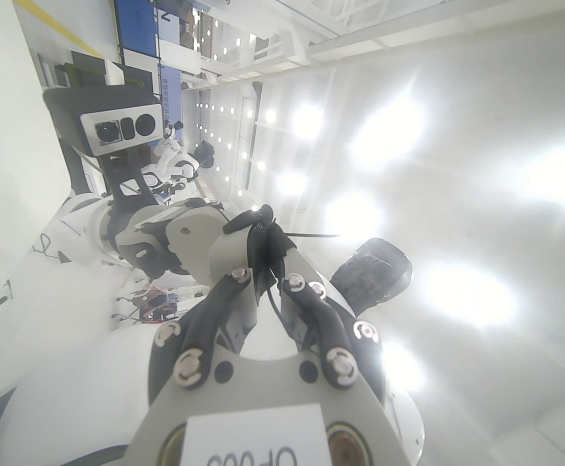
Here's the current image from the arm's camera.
The distance from the camera to the point at <336, 74> is 12.5 feet.
The z-distance from the camera to the point at <145, 97> is 0.5 feet.
Relative to the camera, the point at <472, 290> sits at a depth of 8.2 feet.
Of the two, the point at <299, 169> and the point at <456, 128>, the farther is the point at <299, 169>.
The distance from the camera to the point at <93, 132> is 0.4 feet.
The point at <437, 343> and the point at <299, 169> are 13.1 feet apart.
Relative to the camera, the point at <437, 343> sits at a depth of 9.2 feet.
